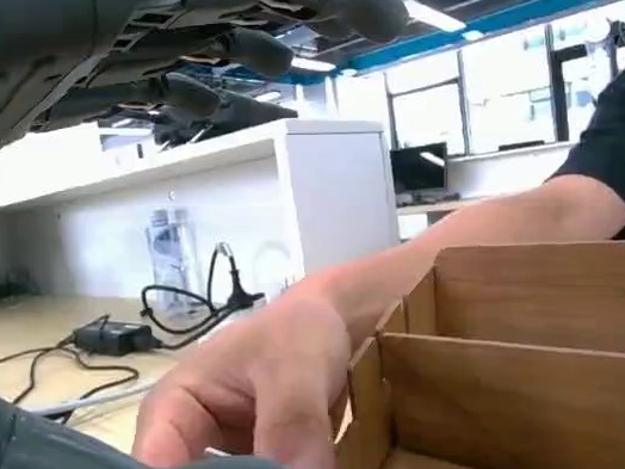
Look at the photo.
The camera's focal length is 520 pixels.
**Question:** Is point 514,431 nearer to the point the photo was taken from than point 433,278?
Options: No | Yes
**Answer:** Yes

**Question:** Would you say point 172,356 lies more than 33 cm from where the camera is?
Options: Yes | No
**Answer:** Yes

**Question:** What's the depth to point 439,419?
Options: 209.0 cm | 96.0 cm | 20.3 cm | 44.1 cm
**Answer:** 20.3 cm

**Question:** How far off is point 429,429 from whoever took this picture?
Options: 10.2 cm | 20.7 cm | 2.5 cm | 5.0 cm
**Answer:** 20.7 cm

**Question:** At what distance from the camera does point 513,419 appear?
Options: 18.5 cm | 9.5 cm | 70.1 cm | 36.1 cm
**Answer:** 18.5 cm

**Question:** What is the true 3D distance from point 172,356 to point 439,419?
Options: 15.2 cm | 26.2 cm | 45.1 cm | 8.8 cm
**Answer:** 45.1 cm

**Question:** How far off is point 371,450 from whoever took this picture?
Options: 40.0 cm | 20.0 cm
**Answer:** 20.0 cm

